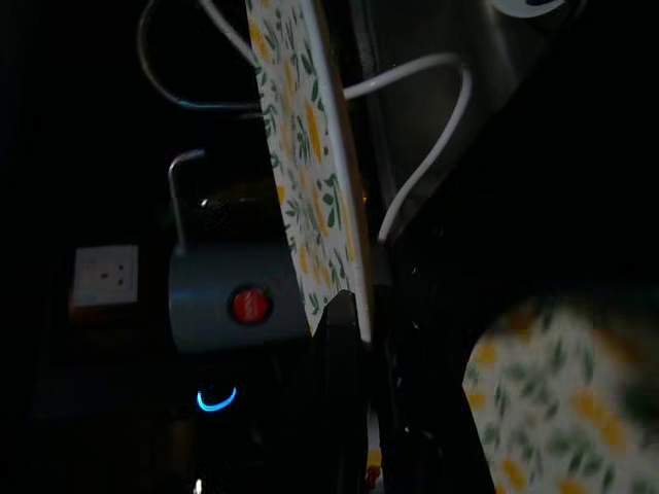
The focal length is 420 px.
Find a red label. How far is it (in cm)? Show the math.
Location: (250, 304)
Opposite edges: (232, 305), (269, 305)
Apparent size = 269 − 232 = 37 px
Real size ≈ 3.8 cm
Depth = focal length × real size ÷ apparent size = 420 × 3.8 ÷ 37 = 43.1 cm
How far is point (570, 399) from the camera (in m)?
0.182
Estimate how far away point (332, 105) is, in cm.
7.8
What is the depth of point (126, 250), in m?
0.571
